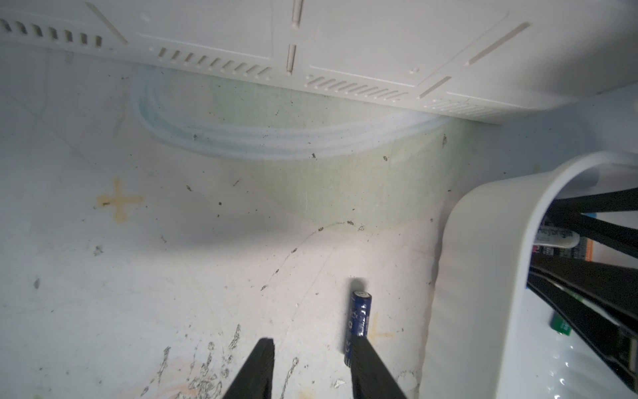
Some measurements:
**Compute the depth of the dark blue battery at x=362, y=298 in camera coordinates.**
about 14.8 cm

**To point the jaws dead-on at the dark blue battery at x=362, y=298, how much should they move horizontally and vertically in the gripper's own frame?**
3.3 cm right, then 2.7 cm down

